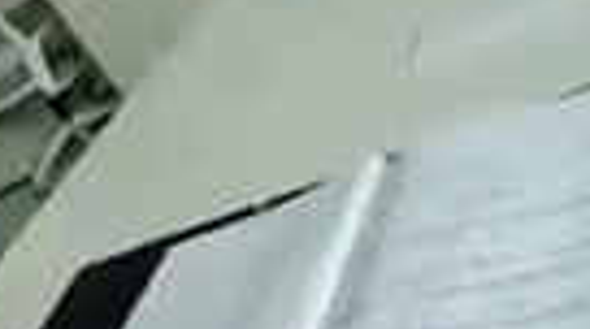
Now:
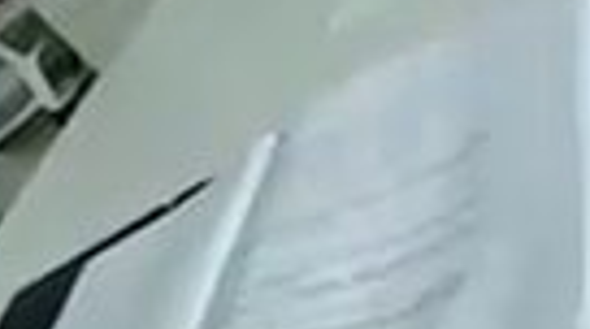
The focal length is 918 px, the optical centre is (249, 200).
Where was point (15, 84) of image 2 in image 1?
[15, 63]
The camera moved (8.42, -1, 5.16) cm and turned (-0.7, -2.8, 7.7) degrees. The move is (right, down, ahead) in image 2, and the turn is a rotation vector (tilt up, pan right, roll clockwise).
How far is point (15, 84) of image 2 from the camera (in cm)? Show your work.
In image 1: (15, 63)
Lens distortion: too large to triangulate
Depth by eye ≈ 335.1 cm
